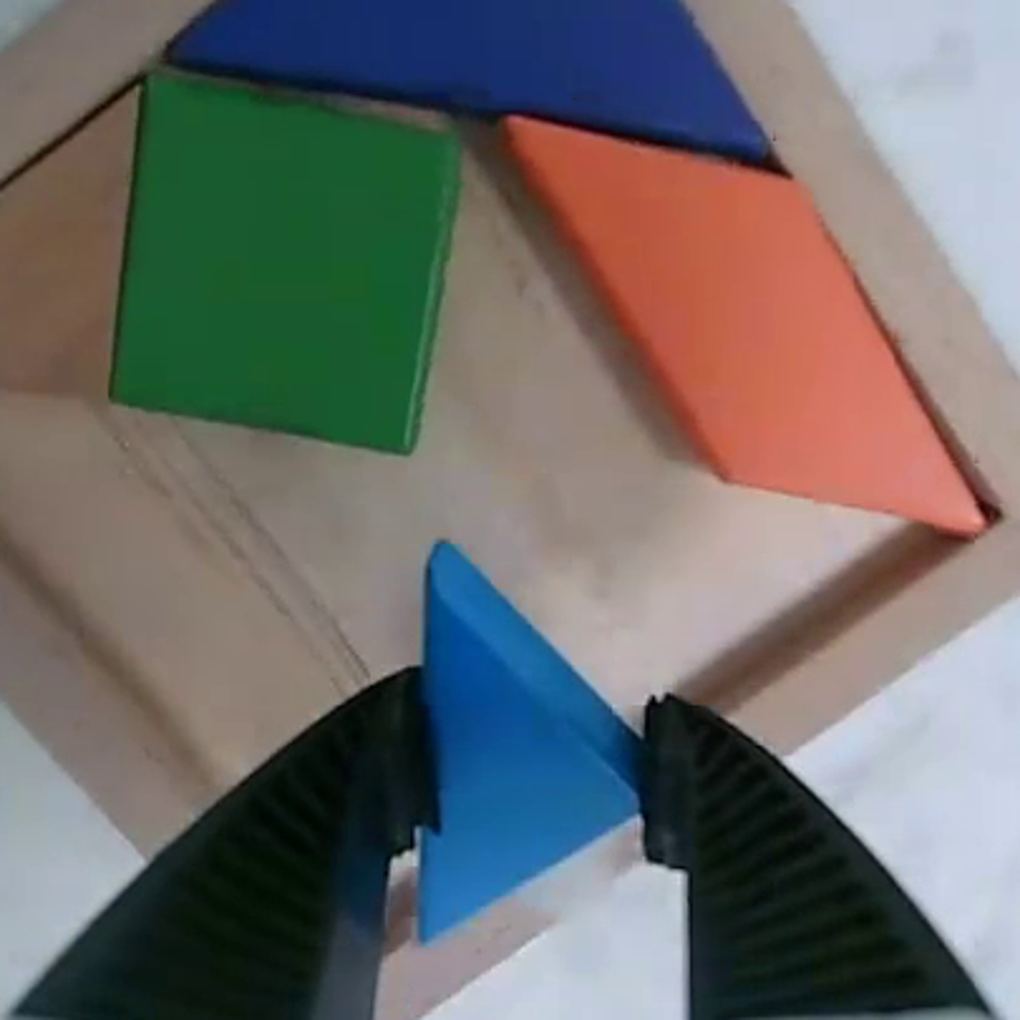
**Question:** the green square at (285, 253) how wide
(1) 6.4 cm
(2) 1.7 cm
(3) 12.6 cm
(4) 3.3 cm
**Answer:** 4

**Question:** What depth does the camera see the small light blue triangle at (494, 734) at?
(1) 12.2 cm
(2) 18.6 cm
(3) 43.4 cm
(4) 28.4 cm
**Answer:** 1

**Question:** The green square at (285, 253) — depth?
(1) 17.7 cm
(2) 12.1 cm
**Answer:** 2

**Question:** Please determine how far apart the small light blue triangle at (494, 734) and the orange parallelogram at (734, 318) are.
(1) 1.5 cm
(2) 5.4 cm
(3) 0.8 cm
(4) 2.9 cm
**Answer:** 2

